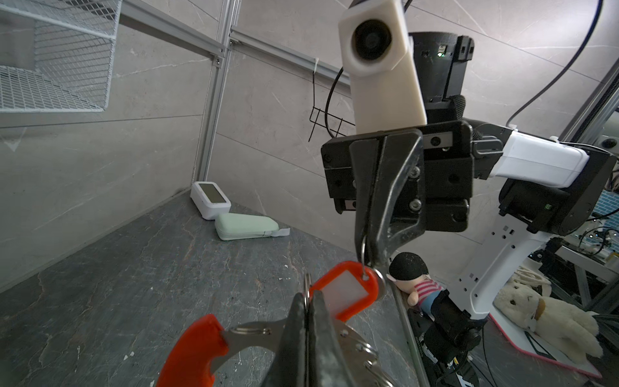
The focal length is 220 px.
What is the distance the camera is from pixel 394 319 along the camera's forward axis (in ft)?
1.80

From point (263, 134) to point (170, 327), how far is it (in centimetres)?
53.2

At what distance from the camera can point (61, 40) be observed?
26.3cm

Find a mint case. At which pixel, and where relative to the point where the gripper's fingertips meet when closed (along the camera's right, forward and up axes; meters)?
(245, 226), offset (-0.174, 0.499, -0.060)

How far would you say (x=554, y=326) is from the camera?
25.80 inches

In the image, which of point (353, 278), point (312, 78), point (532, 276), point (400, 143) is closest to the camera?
point (353, 278)

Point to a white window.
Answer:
(344, 292)

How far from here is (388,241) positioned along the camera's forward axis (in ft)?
0.34

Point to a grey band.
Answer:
[254,335]

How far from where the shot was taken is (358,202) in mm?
112

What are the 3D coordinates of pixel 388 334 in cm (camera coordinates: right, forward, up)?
(18.3, 50.0, -32.6)

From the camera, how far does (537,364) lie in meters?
0.58

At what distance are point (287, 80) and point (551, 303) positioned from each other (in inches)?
41.66

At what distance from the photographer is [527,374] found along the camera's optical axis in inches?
21.36

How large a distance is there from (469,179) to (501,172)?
0.20 metres

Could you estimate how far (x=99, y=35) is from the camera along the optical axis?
235mm

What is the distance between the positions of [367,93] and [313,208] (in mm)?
642

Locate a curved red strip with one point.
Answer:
(193, 351)

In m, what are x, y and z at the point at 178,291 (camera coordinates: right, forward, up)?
(-0.248, 0.412, -0.192)

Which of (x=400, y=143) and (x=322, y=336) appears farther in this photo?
(x=400, y=143)

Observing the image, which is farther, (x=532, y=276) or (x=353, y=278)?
(x=532, y=276)
